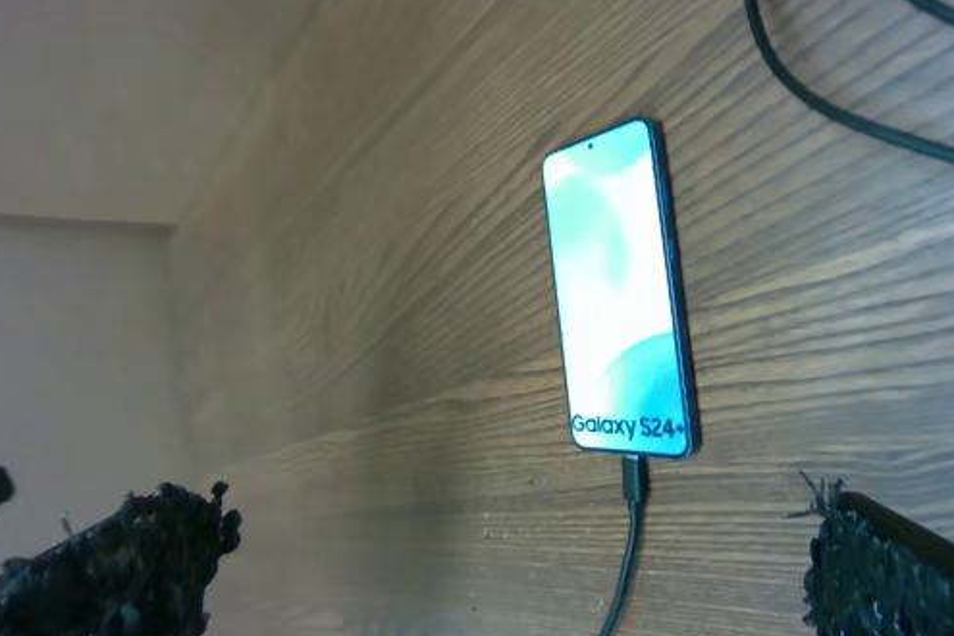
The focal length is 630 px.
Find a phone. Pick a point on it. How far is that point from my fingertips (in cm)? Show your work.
Where the fingertips would meet: at (521, 524), depth ≈ 9.5 cm
Phone: at (633, 413), depth ≈ 30.1 cm
Ahead = object depth − fingertip depth = 30.1 − 9.5 = 20.6 cm
Right of the fingertips ≈ 5.3 cm
Down from the fingertips ≈ 2.2 cm
Distance = √(ahead² + right² + down²) = √(20.6² + 5.3² + 2.2²) = 21.4 cm
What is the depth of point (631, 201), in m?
0.297
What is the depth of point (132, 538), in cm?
7.5
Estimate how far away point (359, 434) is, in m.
0.527
